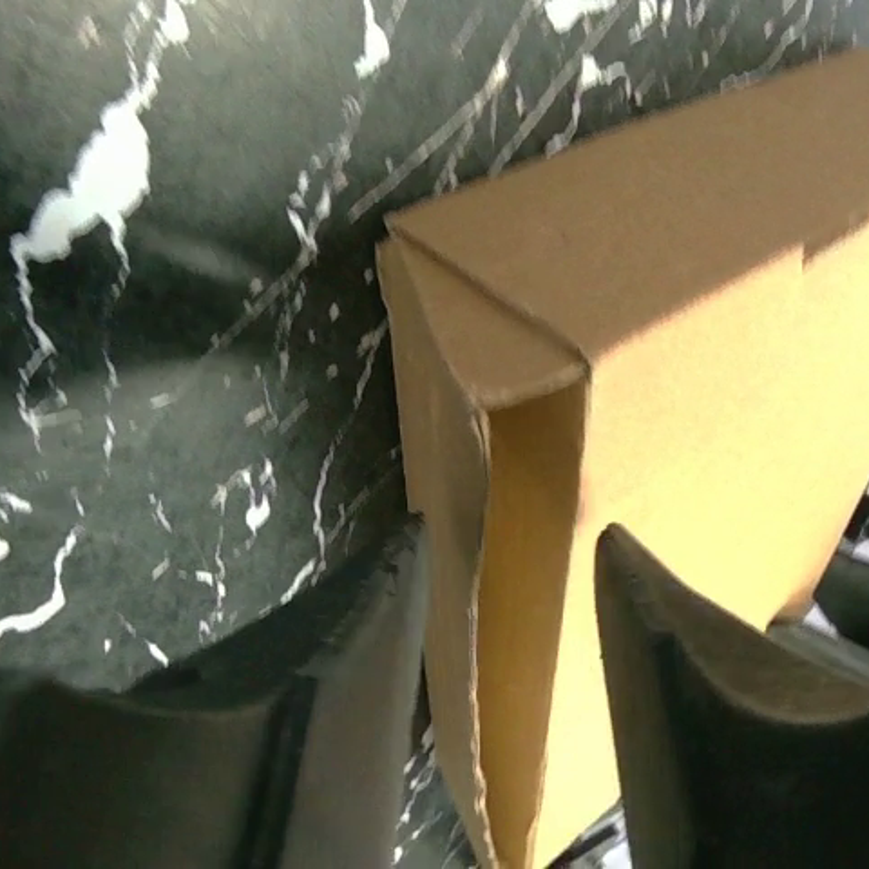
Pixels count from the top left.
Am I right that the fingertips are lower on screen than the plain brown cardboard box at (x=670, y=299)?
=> Yep.
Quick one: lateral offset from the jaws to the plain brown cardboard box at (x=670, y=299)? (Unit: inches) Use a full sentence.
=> The left-right offset of the plain brown cardboard box with respect to the end effector is 1.2 inches right.
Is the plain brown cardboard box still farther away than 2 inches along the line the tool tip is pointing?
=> Nope
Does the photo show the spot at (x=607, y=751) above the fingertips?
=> Nope.
